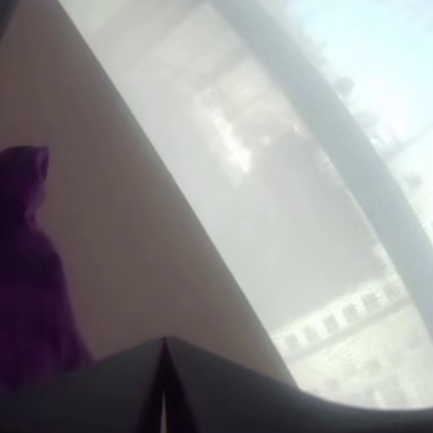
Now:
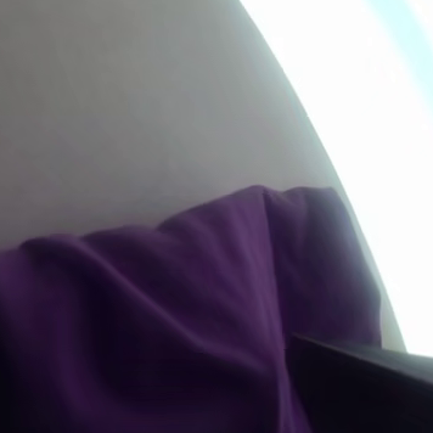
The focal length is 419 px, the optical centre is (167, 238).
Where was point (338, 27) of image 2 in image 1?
[195, 72]
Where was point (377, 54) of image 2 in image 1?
[231, 87]
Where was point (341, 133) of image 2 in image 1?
[208, 168]
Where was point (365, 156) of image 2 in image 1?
[233, 186]
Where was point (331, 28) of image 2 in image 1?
[189, 75]
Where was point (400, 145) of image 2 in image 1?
[265, 168]
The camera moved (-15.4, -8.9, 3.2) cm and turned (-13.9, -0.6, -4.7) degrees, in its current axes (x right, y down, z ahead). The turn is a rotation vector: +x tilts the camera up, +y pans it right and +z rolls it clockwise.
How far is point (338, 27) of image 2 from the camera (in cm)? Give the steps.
In image 1: (195, 72)
Lens distortion: too large to triangulate
Depth ≈ 46.3 cm
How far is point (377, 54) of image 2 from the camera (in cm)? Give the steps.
In image 1: (231, 87)
Lens distortion: too large to triangulate
Depth ≈ 45.0 cm
